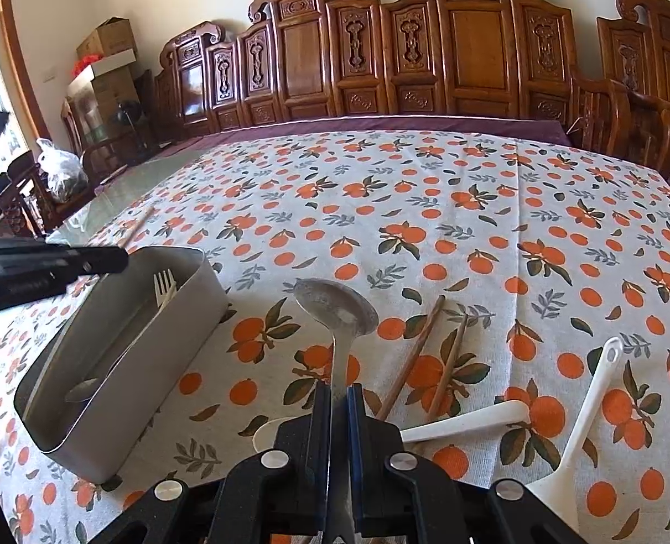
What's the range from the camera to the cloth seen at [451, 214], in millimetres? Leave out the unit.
344

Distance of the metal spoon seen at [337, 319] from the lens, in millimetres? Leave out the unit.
150

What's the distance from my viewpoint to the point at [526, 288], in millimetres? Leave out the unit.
243

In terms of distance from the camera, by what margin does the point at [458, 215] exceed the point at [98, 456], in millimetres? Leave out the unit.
180

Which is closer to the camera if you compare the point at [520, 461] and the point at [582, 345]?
point at [520, 461]

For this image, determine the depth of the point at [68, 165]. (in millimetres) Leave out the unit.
1466

